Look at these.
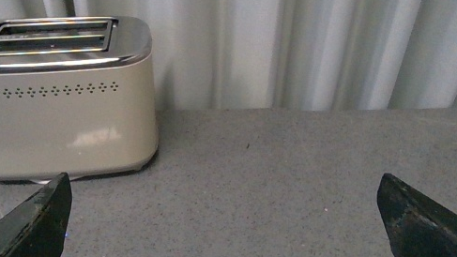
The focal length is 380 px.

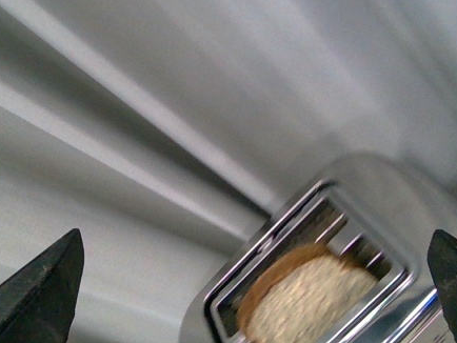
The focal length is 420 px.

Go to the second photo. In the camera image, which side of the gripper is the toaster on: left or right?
Right.
